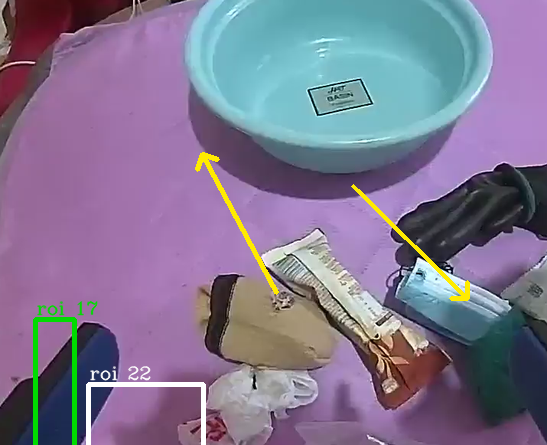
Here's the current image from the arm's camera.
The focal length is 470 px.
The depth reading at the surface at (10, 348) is 36.0 cm.
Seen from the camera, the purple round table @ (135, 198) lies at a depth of 42.6 cm.
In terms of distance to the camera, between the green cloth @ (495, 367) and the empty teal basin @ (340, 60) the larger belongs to the empty teal basin.
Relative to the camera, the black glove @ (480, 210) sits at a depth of 34.0 cm.
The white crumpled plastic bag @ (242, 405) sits 28.9 cm from the camera.
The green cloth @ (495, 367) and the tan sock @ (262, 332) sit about 16.7 cm from each other.
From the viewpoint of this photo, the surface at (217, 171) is 43.4 cm away.
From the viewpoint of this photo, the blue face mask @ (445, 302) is 31.1 cm away.
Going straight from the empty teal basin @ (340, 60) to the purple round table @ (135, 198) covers 25.8 cm.
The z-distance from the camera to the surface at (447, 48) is 41.3 cm.
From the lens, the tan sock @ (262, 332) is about 31.0 cm away.
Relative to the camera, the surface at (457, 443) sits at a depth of 29.6 cm.
